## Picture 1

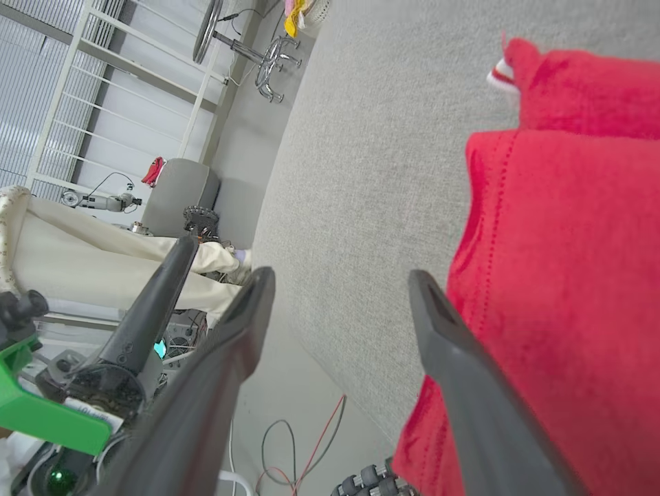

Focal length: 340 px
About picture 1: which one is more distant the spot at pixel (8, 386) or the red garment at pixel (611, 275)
The spot at pixel (8, 386).

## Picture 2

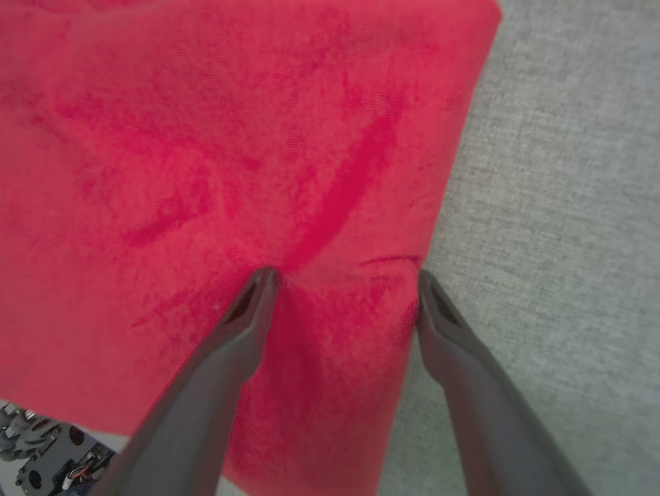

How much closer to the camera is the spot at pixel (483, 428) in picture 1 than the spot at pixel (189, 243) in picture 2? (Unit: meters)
0.048 meters.

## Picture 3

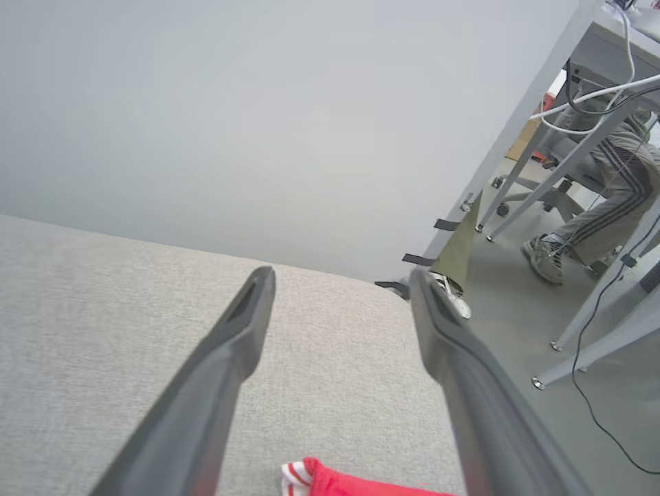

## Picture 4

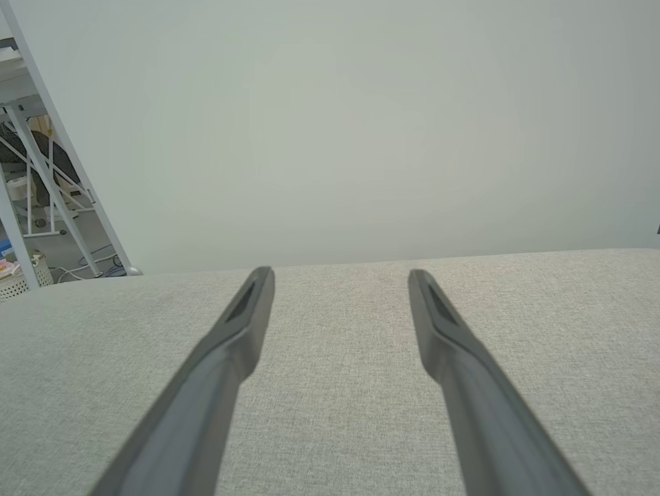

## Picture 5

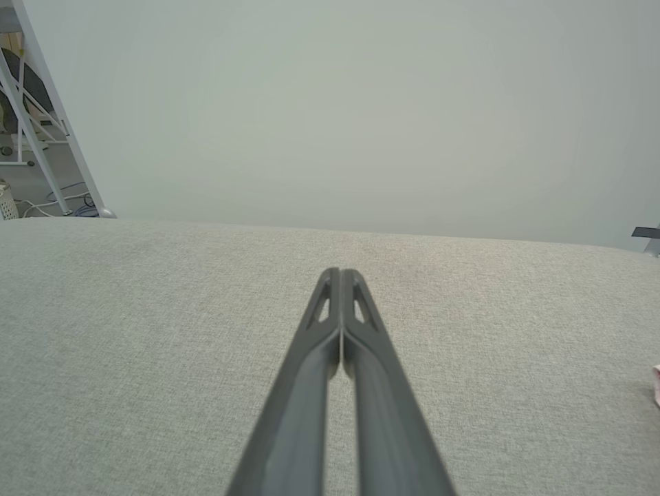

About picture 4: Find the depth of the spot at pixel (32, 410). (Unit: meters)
Approximately 0.303 meters.

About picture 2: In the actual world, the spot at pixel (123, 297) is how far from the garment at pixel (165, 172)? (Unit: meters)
Approximately 0.047 meters.

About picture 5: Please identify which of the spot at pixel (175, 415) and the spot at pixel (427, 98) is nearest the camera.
The spot at pixel (175, 415).

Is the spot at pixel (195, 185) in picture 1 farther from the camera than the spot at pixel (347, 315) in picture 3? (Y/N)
Y.

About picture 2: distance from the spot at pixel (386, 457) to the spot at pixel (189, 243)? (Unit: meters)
Approximately 0.094 meters.

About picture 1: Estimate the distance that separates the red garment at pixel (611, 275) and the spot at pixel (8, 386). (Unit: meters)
Approximately 0.274 meters.

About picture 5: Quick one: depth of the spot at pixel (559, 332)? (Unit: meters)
Approximately 0.294 meters.

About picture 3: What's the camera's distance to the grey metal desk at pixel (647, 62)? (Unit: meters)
Approximately 0.524 meters.

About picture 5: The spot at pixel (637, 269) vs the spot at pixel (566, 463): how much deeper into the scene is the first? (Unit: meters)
Approximately 0.183 meters.

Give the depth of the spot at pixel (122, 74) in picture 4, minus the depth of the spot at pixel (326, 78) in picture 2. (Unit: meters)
0.526 meters.

